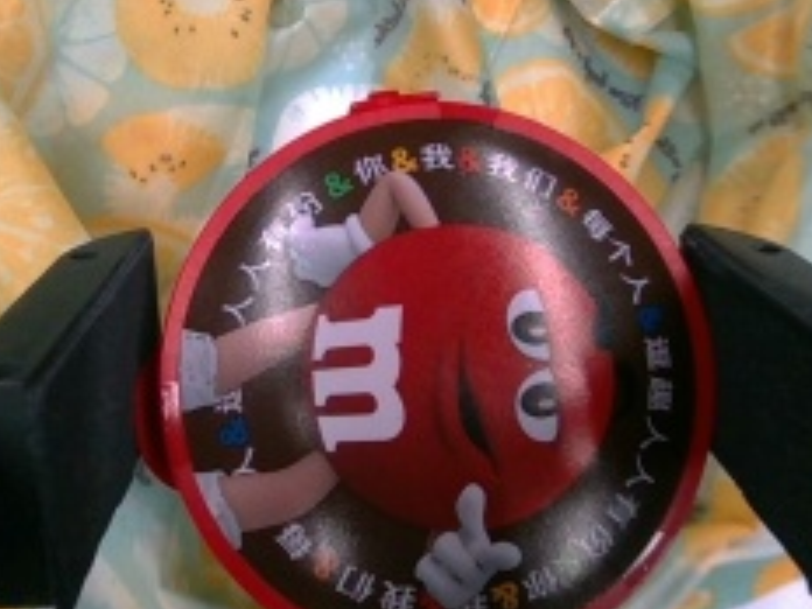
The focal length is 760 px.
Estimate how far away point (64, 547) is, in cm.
6.9
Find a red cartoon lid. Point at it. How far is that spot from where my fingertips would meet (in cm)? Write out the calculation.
Where the fingertips would meet: at (412, 264), depth ≈ 11.2 cm
Red cartoon lid: at (439, 369), depth ≈ 8.5 cm
Ahead = object depth − fingertip depth = 8.5 − 11.2 = -2.7 cm
Right of the fingertips ≈ 0.1 cm
Down from the fingertips ≈ 1.0 cm
Distance = √(ahead² + right² + down²) = √((-2.7)² + 0.1² + 1.0²) = 2.9 cm
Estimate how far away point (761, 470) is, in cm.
8.1
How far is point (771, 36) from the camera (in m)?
0.191
